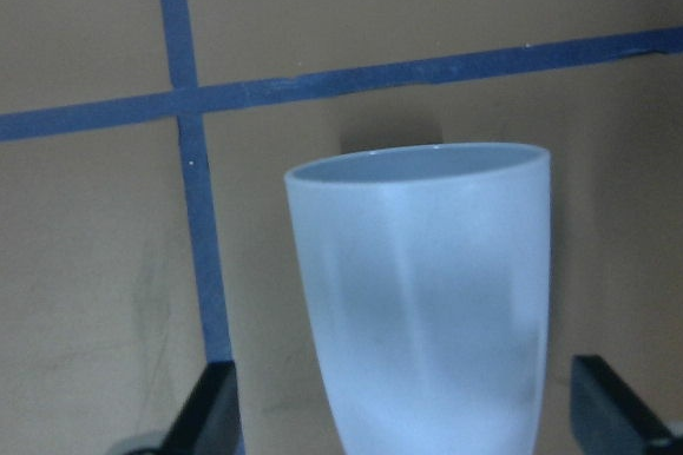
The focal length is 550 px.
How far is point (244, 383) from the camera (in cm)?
21.0
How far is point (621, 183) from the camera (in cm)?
21.0
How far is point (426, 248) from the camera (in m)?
0.137
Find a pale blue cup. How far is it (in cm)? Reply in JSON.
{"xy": [421, 242], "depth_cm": 13.6}
